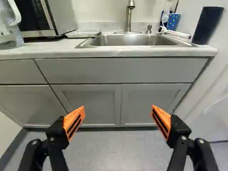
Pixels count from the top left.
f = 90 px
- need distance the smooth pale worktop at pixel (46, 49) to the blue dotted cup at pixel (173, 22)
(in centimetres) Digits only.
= 92.2
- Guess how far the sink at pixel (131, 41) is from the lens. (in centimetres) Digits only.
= 78.7
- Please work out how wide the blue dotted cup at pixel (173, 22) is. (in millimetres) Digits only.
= 77
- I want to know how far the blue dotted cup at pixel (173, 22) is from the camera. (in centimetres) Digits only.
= 68.3
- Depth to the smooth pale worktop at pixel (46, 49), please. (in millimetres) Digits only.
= 409
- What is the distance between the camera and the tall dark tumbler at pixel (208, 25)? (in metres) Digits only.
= 0.399
